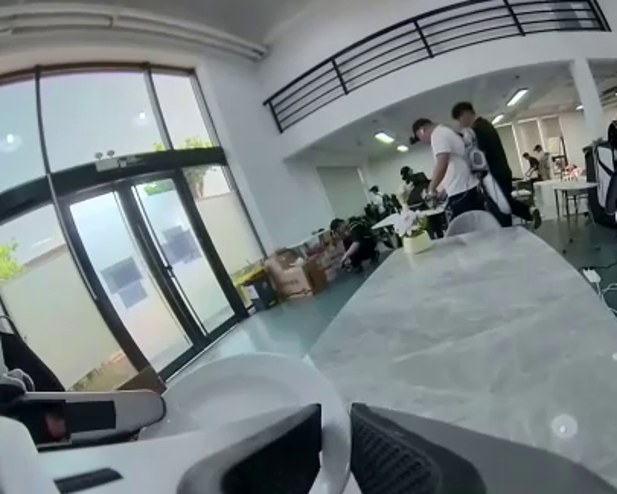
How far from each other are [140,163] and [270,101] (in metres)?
2.820

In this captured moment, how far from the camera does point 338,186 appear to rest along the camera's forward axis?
5.905 m

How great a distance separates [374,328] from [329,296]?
94.78 inches

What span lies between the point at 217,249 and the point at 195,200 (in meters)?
0.771

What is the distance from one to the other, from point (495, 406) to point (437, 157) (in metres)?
2.079

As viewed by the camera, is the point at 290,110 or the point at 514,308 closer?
the point at 514,308

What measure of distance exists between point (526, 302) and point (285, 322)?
2.520m

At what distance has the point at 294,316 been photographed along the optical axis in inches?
106.94

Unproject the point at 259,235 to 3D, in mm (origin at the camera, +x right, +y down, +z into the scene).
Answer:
(-819, -200, 3917)

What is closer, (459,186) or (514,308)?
(514,308)

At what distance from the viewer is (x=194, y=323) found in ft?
8.877

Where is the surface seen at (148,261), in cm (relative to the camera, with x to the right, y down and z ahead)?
(-189.1, 10.6, 250.4)

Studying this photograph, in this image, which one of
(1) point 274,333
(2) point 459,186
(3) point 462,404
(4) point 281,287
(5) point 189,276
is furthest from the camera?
(4) point 281,287

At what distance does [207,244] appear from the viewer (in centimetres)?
315.2

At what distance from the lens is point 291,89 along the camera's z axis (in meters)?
4.100

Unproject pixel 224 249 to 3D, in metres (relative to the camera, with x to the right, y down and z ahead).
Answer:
(-1.262, 0.012, 3.452)

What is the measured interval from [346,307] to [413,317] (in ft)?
0.823

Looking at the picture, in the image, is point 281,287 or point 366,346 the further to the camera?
point 281,287

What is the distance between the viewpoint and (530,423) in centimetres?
14.3

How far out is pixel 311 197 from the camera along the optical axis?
4.895 m

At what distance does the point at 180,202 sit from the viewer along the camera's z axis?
3.029 m

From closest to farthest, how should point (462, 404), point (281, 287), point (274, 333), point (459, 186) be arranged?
point (462, 404) < point (459, 186) < point (274, 333) < point (281, 287)

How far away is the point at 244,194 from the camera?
379.3 cm
